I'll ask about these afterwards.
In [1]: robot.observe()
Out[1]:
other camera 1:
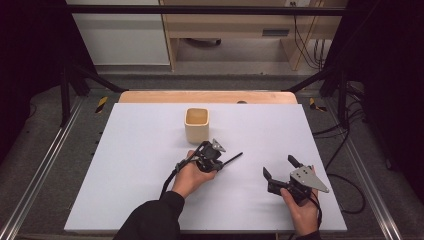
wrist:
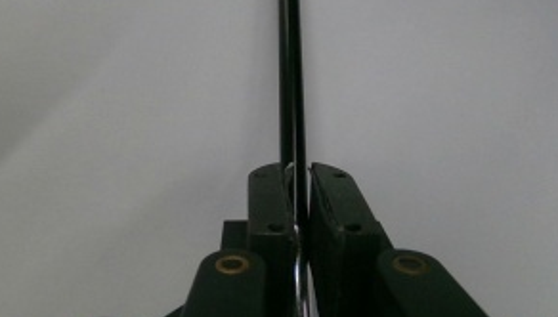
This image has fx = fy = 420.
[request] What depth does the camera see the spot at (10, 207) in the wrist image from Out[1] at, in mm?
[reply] 117
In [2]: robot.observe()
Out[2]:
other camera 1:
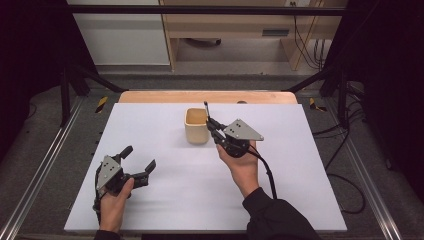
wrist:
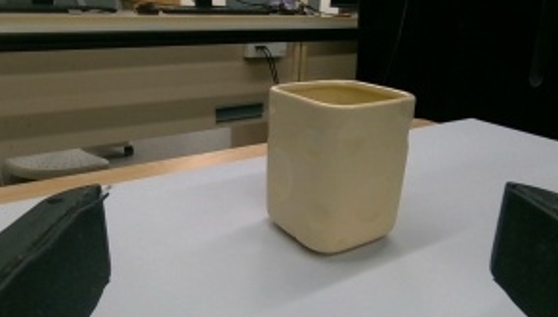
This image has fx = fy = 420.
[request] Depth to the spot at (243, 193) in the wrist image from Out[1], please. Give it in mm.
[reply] 125
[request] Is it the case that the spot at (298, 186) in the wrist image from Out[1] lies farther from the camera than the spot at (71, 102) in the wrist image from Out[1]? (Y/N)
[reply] N
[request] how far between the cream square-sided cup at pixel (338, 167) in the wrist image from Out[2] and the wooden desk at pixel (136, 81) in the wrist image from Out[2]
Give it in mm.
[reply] 1262
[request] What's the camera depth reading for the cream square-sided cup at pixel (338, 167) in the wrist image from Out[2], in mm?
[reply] 266
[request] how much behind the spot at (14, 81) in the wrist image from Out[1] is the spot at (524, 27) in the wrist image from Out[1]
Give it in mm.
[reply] 25
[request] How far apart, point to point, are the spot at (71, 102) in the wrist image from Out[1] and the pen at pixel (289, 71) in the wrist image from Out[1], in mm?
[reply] 71
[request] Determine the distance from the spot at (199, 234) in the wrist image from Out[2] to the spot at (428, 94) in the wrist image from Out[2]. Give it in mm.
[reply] 1009
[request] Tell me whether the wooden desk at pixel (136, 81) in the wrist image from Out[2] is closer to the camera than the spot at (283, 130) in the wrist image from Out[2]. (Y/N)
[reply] N
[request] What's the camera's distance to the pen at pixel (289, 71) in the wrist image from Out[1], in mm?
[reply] 135
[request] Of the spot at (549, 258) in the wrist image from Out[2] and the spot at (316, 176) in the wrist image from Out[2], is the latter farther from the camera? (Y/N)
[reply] Y
